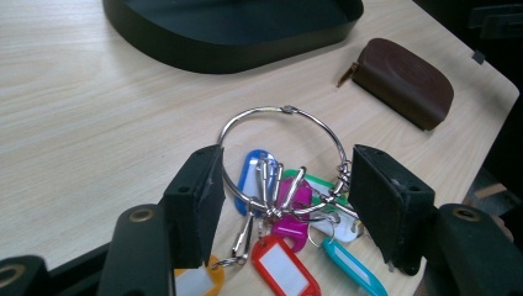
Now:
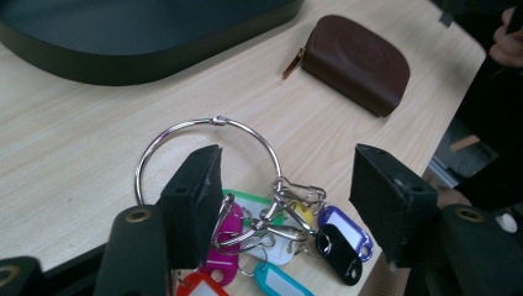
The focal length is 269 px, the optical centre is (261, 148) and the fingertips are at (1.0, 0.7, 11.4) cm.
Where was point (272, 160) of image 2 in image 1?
[337, 148]
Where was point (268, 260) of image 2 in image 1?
[334, 235]
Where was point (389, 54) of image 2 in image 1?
[433, 75]
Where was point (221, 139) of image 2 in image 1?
[287, 128]
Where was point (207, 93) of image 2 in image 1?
[274, 89]
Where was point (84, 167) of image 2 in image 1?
[174, 132]
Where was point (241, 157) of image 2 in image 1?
[305, 144]
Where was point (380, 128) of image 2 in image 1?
[426, 140]
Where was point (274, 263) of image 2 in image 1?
[339, 239]
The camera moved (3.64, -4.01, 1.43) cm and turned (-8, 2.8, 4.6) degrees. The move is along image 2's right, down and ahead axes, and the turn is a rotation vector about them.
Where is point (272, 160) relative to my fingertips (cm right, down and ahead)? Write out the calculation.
Same point in image 1: (337, 148)
Lens distortion: small
With the camera's turn undone = (337, 148) rotated by (8, -2.8, -4.6) degrees = (322, 105)
Shift in y = 105 - 160 = -55 px
Pixels from centre = 105 - 148 = -43 px
Depth = (focal length · move down - pixels from centre · move ahead) / shift = (269 · (-4.01) - (-43) · 1.43) / (-55) = (-1078.69 - (-61.49)) / (-55) = -1017.2 / (-55) = 18.5 cm
Right of the camera = (x - centre x) · depth / focal length = (272 - 261) · 18.5 / 269 = 0.8 cm
Down from the camera = (y - centre y) · depth / focal length = (160 - 148) · 18.5 / 269 = 0.8 cm
Offset = (right, down, depth) - fingertips = (0.8, 0.8, 18.5) - (1.0, 0.7, 11.4) = (-0.2, 0.1, 7.1) cm
Would the fingertips close on that exact spot? no
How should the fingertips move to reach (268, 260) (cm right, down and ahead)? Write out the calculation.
Same point in image 1: (334, 235)
Lens distortion: small
With the camera's turn undone = (334, 235) rotated by (8, -2.8, -4.6) degrees = (323, 189)
Shift in y = 189 - 260 = -71 px
Pixels from centre = 189 - 148 = 41 px
Depth = (focal length · move down - pixels from centre · move ahead) / shift = (269 · (-4.01) - 41 · 1.43) / (-71) = (-1078.69 - 58.63) / (-71) = -1137.32 / (-71) = 16.0 cm
Right of the camera = (x - centre x) · depth / focal length = (268 - 261) · 16.0 / 269 = 0.4 cm
Down from the camera = (y - centre y) · depth / focal length = (260 - 148) · 16.0 / 269 = 6.7 cm
Offset = (right, down, depth) - fingertips = (0.4, 6.7, 16.0) - (1.0, 0.7, 11.4) = (-0.6, 6.0, 4.6) cm
Would the fingertips close on that exact spot? no
